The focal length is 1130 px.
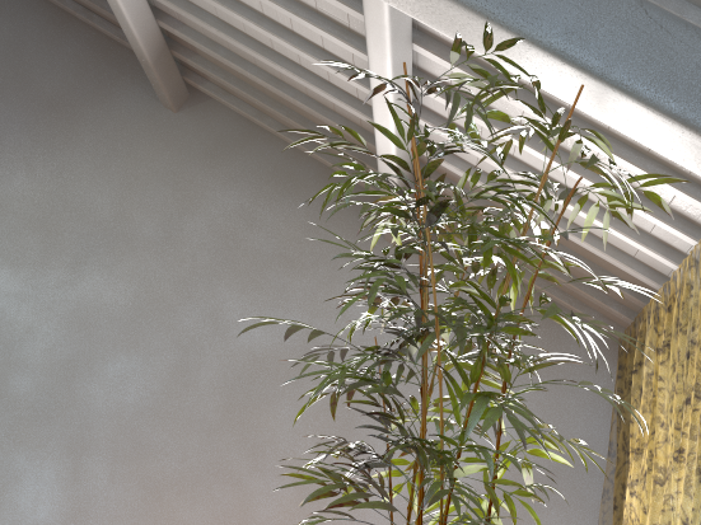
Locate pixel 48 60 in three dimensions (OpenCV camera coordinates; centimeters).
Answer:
(-234, -157, 875)

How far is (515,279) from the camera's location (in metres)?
3.28

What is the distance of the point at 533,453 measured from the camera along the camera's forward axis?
3638 millimetres

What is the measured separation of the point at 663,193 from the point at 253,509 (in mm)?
3690

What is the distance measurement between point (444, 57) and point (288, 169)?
308 cm

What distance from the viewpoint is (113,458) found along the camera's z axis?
7852mm

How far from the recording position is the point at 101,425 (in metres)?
7.92

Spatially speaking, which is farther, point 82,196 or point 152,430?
point 82,196

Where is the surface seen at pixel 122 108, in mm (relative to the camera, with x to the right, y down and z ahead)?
(-1735, -1169, 8593)

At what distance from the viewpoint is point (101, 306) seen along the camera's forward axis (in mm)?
8167

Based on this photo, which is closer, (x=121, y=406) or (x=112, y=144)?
(x=121, y=406)

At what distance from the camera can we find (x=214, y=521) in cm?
769

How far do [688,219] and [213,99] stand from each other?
414cm

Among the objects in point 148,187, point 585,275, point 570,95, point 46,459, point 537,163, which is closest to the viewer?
point 570,95

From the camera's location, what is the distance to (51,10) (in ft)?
29.1

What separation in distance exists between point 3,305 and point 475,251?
18.1 feet

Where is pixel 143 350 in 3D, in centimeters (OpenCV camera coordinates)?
(-150, 63, 806)

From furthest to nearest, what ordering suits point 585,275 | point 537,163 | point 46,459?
point 46,459 → point 585,275 → point 537,163

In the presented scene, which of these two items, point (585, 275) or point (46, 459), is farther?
point (46, 459)

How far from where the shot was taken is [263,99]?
777 cm

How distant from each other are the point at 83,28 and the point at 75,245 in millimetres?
1763

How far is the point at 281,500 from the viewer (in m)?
7.71

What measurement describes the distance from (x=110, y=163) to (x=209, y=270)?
3.79 ft
